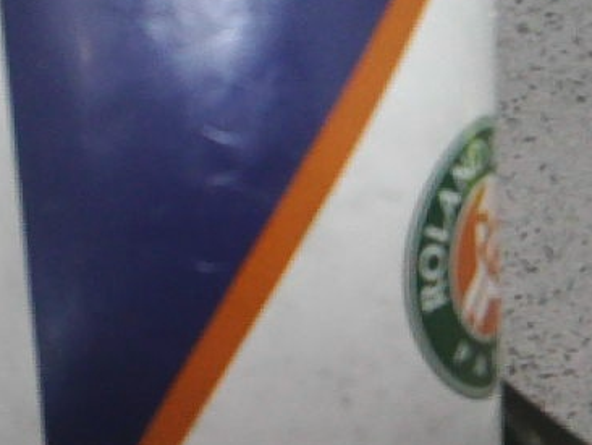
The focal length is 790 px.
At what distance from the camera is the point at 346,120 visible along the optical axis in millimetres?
67

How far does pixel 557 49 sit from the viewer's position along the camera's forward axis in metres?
0.196

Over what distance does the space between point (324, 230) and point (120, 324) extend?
19 millimetres

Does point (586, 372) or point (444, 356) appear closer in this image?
point (444, 356)

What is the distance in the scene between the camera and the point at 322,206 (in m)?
0.067

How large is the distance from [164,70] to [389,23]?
19 millimetres

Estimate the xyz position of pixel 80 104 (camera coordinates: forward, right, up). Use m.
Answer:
(0.064, -0.018, 0.010)

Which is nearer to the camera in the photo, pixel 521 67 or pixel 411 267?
pixel 411 267

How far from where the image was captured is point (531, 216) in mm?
193

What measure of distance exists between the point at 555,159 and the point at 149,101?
15.0cm

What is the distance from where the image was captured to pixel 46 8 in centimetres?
6.4

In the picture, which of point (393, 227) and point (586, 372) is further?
point (586, 372)

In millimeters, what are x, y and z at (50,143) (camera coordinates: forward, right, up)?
(65, -20, 7)

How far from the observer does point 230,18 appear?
0.064 meters

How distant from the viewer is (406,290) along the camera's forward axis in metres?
0.071

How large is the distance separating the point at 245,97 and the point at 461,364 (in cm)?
3.2

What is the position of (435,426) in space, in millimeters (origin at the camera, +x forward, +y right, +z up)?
(74, 13, -18)

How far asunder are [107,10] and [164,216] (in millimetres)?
17

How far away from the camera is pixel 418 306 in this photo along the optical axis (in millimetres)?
72

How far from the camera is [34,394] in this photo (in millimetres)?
68
